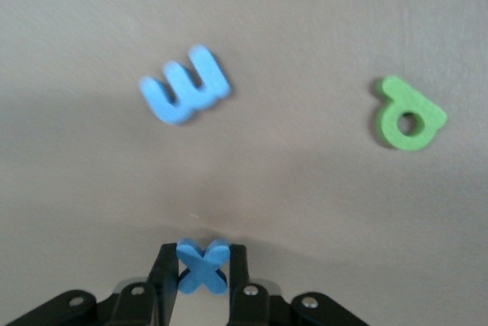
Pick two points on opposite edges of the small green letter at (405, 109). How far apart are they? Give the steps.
True span ≈ 2.4 cm
Edges: (384, 139), (419, 92)
Span in pixels = √((419 - 384)² + (139 - 92)²) = 59 px
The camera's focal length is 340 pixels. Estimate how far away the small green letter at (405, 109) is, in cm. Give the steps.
Distance from the camera = focal length × true span / span in pixels = 340 × 2.4 / 59 = 13.8 cm
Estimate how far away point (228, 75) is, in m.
0.160
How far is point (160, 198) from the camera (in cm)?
17.2
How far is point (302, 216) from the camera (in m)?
0.166
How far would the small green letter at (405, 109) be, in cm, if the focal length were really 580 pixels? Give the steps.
Distance from the camera = focal length × true span / span in pixels = 580 × 2.4 / 59 = 23.6 cm
